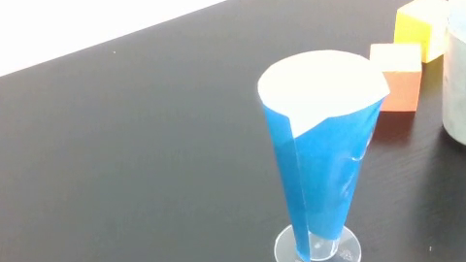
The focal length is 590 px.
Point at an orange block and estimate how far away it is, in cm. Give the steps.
Location: (399, 60)
Edges: (396, 44), (396, 111)
Span in pixels = 111 - 44 = 67 px
Physical span ≈ 5.3 cm
Distance = focal length * physical span / span in pixels = 590 * 5.3 / 67 = 46.7 cm
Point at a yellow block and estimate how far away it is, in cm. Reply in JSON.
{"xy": [420, 18], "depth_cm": 47.2}
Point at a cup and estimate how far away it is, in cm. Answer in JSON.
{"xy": [321, 96], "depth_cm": 27.9}
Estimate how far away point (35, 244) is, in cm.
42.8
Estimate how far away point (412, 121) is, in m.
0.466
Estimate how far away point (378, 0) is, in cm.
61.4
